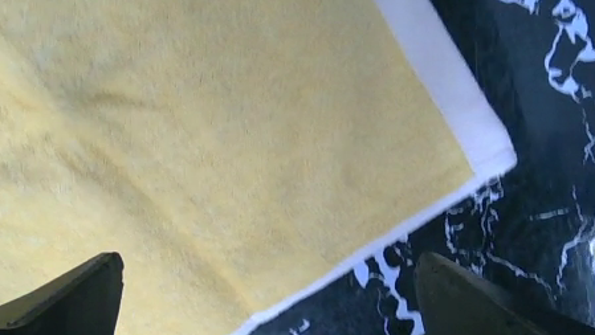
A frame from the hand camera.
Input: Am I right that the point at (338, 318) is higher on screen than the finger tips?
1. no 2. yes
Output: 1
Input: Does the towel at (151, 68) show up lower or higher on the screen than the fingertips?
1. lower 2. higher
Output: 2
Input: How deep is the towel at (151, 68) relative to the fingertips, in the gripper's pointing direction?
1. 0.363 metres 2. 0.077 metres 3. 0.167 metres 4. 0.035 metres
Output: 2
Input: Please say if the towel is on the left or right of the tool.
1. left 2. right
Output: 1
